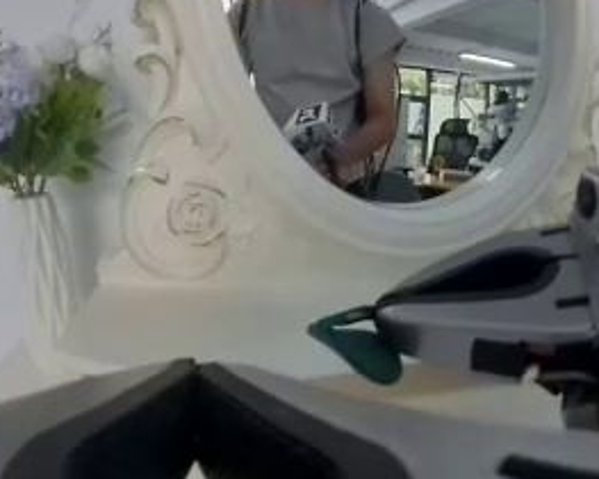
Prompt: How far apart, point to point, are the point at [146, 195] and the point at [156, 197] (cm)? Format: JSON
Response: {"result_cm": 1.0}

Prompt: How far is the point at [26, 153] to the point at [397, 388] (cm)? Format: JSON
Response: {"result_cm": 46.3}

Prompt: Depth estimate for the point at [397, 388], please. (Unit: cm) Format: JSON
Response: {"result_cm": 40.2}

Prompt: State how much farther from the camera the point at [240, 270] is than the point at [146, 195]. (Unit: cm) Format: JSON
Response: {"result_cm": 5.9}

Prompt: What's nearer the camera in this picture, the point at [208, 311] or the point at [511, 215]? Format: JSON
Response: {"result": "point at [208, 311]"}

